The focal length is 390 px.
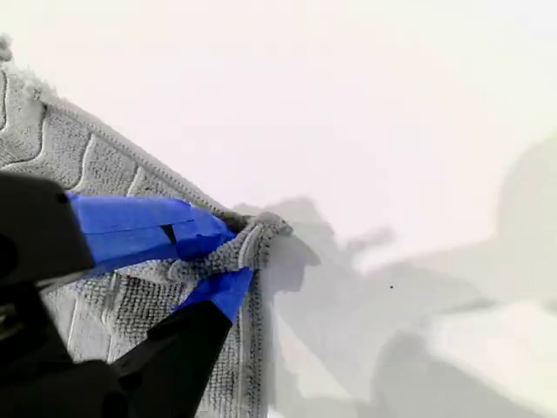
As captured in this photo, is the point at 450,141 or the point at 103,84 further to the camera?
the point at 103,84

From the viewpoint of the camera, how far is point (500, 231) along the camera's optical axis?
0.109 metres

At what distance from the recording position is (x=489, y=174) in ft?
0.348

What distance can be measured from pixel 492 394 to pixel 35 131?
0.659ft

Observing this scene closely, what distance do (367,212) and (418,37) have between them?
51mm

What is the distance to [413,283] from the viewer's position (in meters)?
0.123

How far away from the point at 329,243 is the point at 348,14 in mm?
69

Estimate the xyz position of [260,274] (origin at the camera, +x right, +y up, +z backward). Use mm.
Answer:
(-8, -25, -146)

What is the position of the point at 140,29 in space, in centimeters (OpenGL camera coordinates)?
(-4.9, 6.2, -13.6)

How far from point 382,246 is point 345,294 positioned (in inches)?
0.88

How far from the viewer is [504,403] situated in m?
0.123

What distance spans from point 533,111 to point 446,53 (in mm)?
26

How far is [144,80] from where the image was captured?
0.140 m

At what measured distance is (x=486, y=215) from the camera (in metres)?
0.109

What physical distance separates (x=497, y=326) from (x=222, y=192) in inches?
3.83

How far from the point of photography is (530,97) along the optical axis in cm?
9.7

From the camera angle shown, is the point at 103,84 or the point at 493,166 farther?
the point at 103,84

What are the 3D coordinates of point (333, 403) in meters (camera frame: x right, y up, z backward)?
(0.020, -0.073, -0.149)

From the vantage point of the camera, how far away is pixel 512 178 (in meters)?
0.104

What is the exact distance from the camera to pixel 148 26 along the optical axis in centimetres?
13.5
